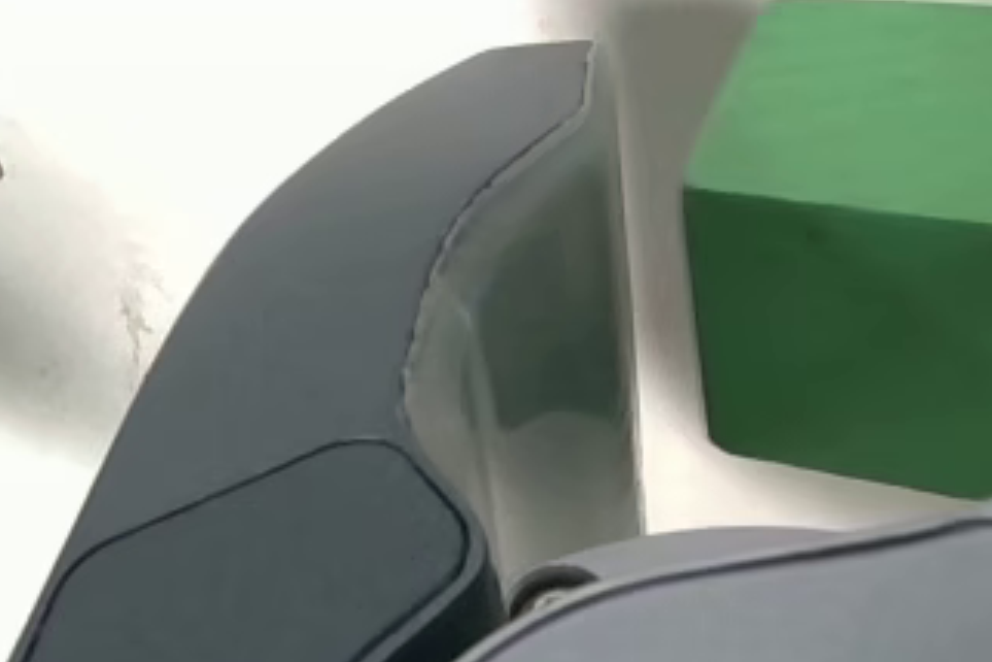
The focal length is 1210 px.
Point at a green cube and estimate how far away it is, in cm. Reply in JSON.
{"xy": [903, 236], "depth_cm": 11.1}
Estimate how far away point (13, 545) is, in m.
0.342
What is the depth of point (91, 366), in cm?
26.5
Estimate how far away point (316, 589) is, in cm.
6.6
